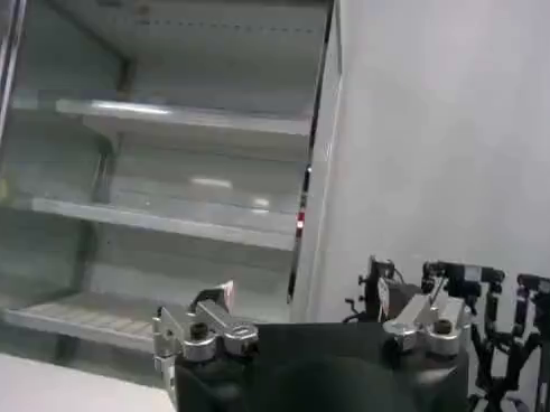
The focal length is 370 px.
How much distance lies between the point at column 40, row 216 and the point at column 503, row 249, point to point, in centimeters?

That's roughly 178.6 cm.

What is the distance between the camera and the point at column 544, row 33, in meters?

About 1.501 m.

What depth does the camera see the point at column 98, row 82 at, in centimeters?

I'd say 151.7 cm.

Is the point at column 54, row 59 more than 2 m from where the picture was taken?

no

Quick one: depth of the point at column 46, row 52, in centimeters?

Maybe 127.1 cm.

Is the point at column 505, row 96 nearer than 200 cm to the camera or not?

yes

